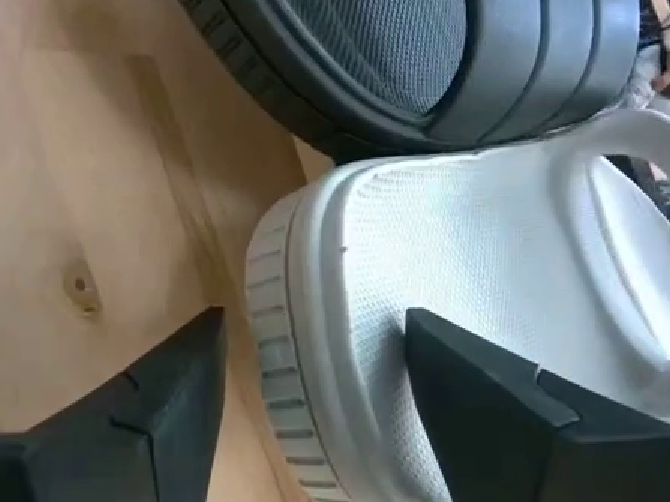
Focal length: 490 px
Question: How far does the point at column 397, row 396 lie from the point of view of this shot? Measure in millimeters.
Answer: approx. 102 mm

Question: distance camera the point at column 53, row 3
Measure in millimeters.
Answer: approx. 128 mm

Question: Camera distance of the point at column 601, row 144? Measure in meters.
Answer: approx. 0.166 m

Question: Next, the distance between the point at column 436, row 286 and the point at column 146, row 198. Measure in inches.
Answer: approx. 3.3 in

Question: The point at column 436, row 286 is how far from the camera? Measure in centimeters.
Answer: approx. 12.2 cm

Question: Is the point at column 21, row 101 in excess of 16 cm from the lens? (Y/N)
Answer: N

